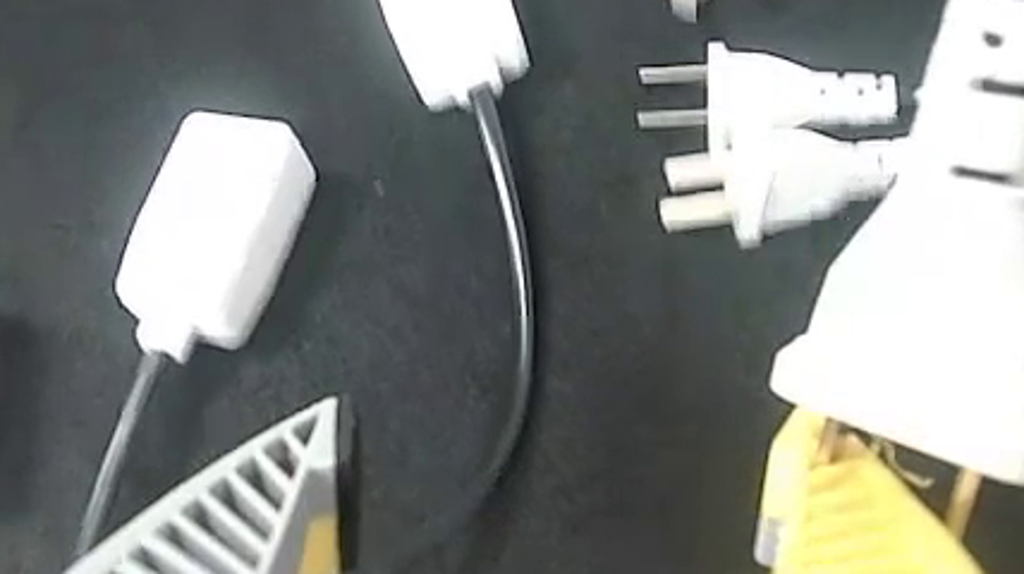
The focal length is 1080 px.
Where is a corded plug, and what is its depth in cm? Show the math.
Location: (781, 180)
Endpoints: (768, 132), (793, 227)
Apparent size = sqrt((793 - 768)**2 + (227 - 132)**2) = 98 px
True size ~ 2.2 cm
Distance from the camera = focal length * true size / apparent size = 1080 * 2.2 / 98 = 24.2 cm
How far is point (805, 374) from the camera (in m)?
0.112
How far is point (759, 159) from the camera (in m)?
0.237
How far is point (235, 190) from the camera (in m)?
0.266
